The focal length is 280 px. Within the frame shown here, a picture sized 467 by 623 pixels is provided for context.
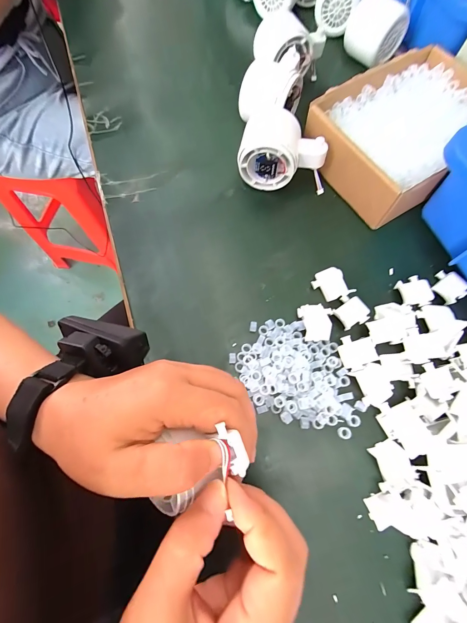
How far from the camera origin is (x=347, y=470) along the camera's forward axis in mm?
221

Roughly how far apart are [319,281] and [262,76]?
22.1 centimetres

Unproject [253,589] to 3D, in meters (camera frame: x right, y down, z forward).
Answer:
(0.009, 0.123, 0.126)

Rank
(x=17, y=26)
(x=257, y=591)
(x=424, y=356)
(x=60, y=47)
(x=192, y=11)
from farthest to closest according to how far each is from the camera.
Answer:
(x=60, y=47)
(x=17, y=26)
(x=192, y=11)
(x=424, y=356)
(x=257, y=591)

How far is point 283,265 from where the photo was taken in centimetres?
28.0

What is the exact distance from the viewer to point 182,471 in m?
0.141

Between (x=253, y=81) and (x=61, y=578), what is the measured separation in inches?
20.01

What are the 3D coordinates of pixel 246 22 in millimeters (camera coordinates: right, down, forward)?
(20, -437, 430)

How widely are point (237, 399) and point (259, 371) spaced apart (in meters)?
0.066

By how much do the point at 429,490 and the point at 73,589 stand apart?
0.308 metres

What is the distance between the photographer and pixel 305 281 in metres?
0.273

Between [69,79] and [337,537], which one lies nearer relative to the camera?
[337,537]

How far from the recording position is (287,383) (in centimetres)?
23.2

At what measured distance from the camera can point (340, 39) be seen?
15.39 inches

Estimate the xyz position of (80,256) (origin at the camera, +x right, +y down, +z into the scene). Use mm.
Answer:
(-522, -186, 967)

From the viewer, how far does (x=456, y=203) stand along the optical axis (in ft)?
0.797

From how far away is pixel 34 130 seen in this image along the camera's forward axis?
0.552 meters

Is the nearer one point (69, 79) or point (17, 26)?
point (17, 26)

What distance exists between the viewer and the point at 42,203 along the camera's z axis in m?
1.187

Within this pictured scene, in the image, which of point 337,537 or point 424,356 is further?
point 424,356

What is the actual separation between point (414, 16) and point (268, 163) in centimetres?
29.5

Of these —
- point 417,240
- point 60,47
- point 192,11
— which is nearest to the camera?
point 417,240

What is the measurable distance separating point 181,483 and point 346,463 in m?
0.143
